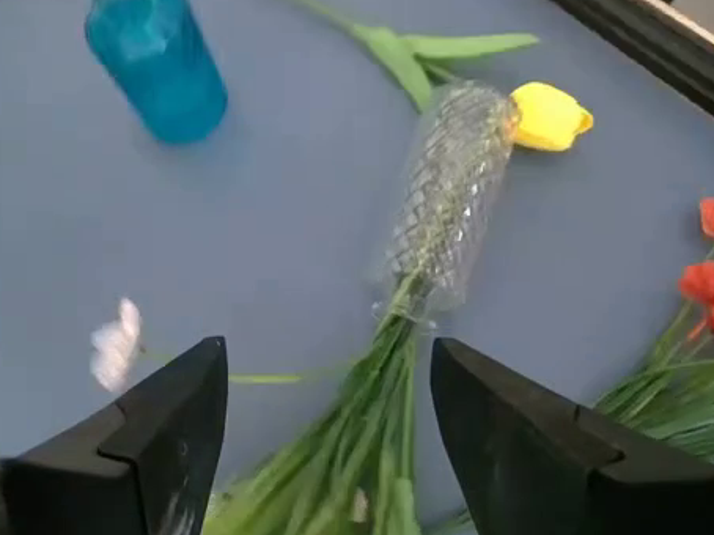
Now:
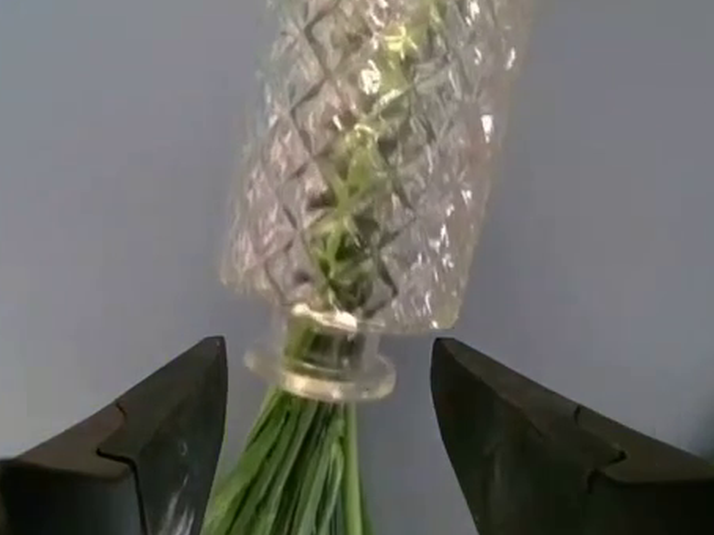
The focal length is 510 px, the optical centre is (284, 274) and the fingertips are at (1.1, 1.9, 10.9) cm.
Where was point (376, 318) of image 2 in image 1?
[428, 300]
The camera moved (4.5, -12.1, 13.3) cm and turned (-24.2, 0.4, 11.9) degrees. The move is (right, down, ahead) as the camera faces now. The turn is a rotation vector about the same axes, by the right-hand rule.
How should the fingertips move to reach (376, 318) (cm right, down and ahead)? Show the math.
In image 1: (428, 300)
Lens distortion: small
Without the rotation = (428, 300) rotated by (24.2, -0.4, -11.9) degrees = (415, 43)
Disparity in y = 43 - 318 = -275 px
Pixels from centre = 43 - 274 = -231 px
Depth = (focal length × move down - pixels from centre × move ahead) / disparity = (510 × (-12.1) - (-231) × 13.3) / (-275) = (-6171 - (-3072.3)) / (-275) = -3098.7 / (-275) = 11.3 cm
Right of the camera = (x - centre x) × depth / focal length = (376 - 284) × 11.3 / 510 = 2.0 cm
Down from the camera = (y - centre y) × depth / focal length = (318 - 274) × 11.3 / 510 = 1.0 cm
From the fingertips = (right, down, depth) - fingertips = (2.0, 1.0, 11.3) - (1.1, 1.9, 10.9) = (0.9, -0.9, 0.4) cm
Would closing now pinch that exact spot? maybe
